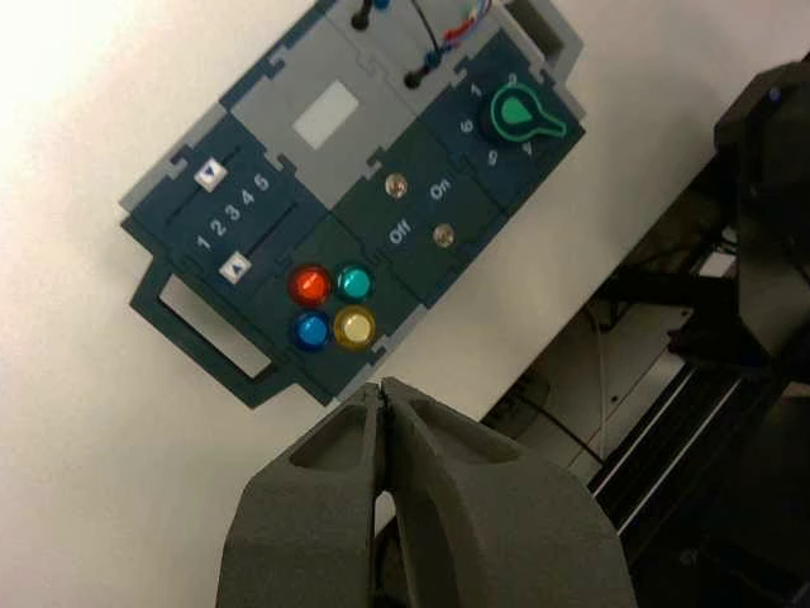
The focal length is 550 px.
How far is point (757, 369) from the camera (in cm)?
51.0
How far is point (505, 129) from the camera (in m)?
0.41
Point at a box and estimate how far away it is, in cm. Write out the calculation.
Position in the image: (353, 215)
Edges: (249, 70), (465, 270)
Apparent size = √((465 − 249)² + (270 − 70)²) = 294 px
Real size ≈ 22.0 cm
Depth = focal length × real size ÷ apparent size = 550 × 22.0 ÷ 294 = 41.2 cm
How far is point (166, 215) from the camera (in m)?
0.38
